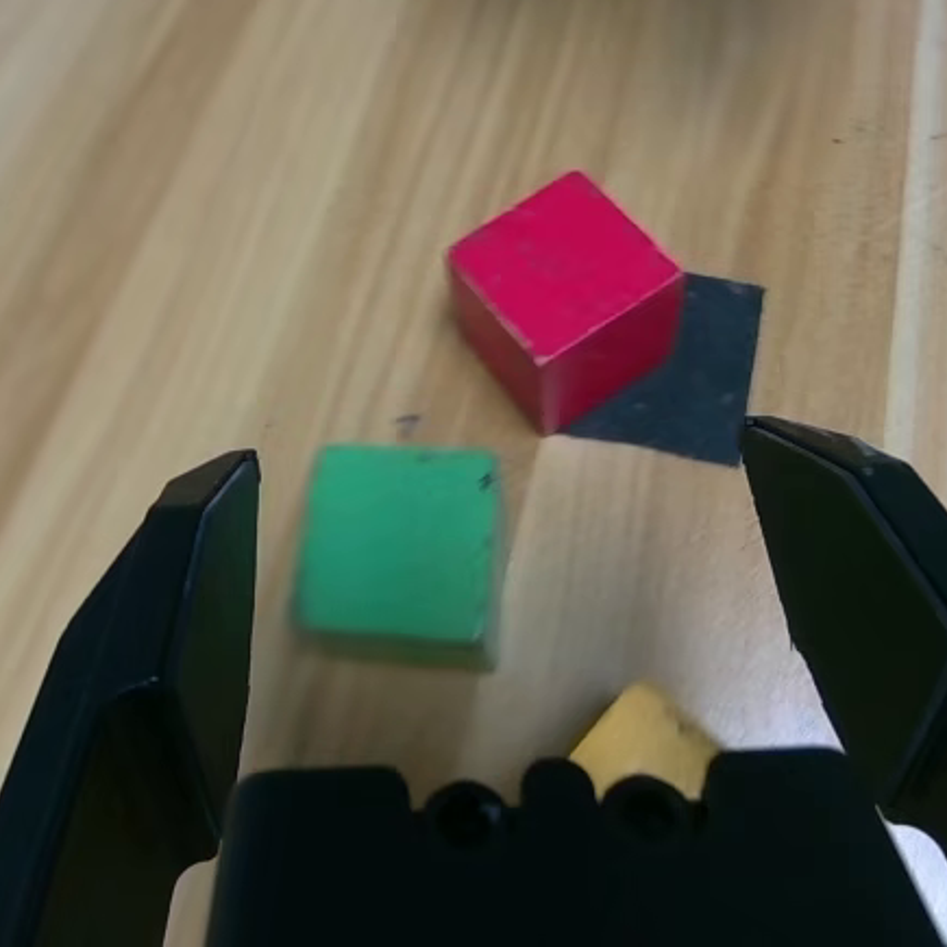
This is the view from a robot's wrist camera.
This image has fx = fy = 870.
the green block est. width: 4 centimetres
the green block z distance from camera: 18 centimetres
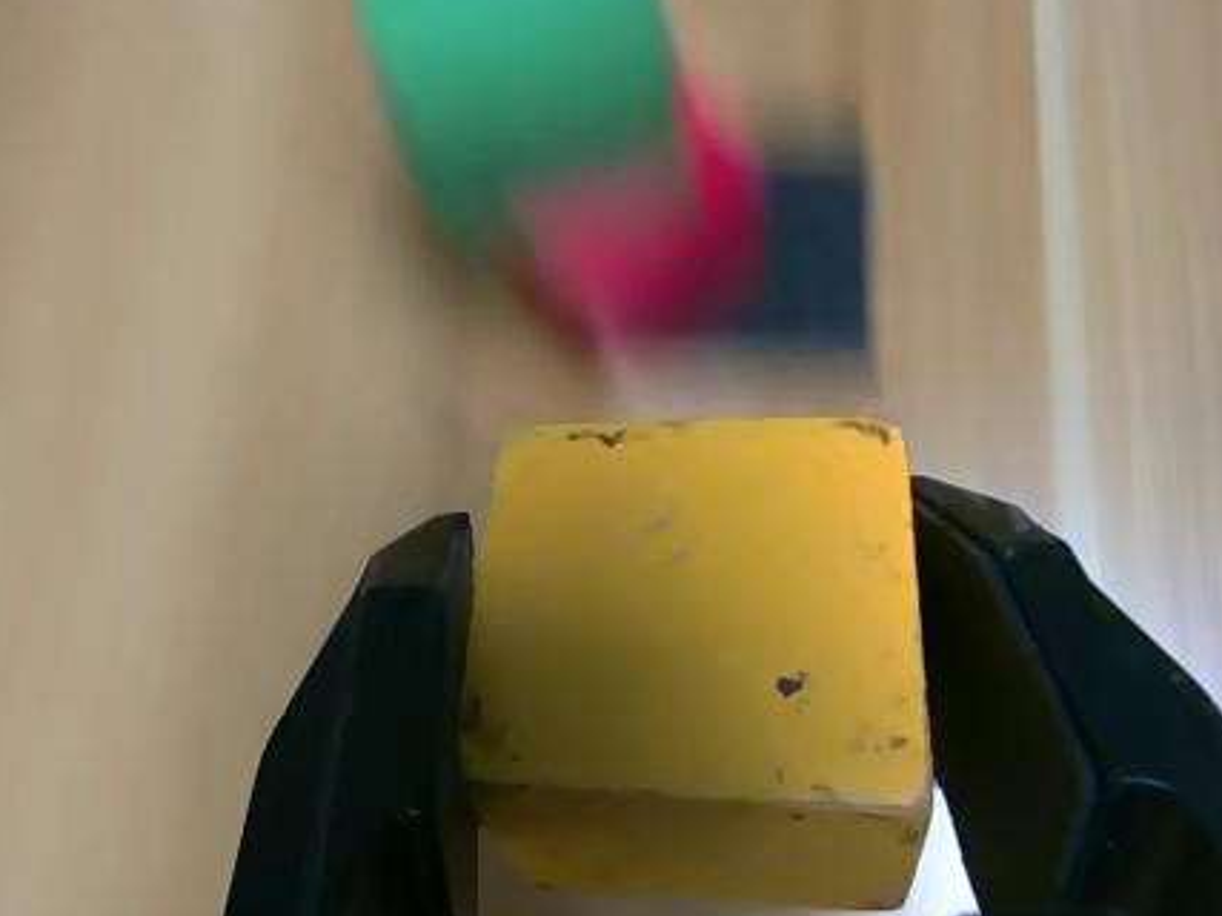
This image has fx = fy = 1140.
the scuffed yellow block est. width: 4 centimetres
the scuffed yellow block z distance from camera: 10 centimetres
